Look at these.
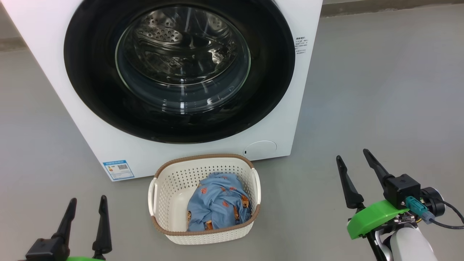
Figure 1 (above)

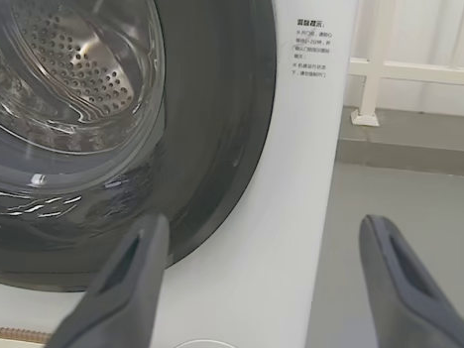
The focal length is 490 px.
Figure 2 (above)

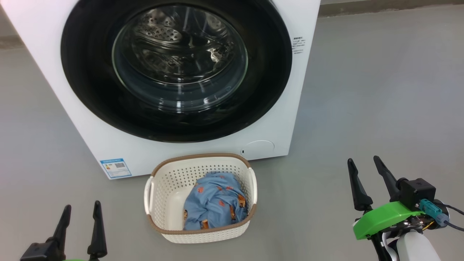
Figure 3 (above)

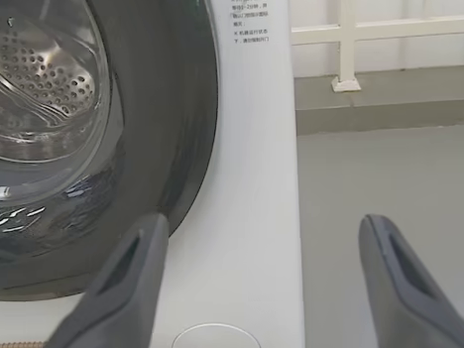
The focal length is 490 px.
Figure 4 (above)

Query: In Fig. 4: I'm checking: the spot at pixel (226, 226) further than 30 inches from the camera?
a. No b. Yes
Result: a. No
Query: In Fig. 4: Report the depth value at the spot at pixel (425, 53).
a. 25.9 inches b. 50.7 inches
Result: b. 50.7 inches
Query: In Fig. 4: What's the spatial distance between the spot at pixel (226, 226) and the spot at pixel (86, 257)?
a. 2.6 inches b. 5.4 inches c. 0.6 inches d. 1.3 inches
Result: b. 5.4 inches
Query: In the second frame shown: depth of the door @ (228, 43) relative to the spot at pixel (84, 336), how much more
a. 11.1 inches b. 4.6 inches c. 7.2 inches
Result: a. 11.1 inches
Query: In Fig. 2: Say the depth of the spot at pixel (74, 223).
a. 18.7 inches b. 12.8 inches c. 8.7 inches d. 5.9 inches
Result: a. 18.7 inches
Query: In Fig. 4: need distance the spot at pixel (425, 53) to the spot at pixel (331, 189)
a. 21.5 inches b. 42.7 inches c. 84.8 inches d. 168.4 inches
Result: a. 21.5 inches
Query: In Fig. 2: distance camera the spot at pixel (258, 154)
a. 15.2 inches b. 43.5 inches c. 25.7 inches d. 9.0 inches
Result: a. 15.2 inches
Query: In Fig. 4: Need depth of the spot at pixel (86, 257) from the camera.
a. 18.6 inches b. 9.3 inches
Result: a. 18.6 inches
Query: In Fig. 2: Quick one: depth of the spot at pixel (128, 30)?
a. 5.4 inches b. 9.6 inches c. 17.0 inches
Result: c. 17.0 inches
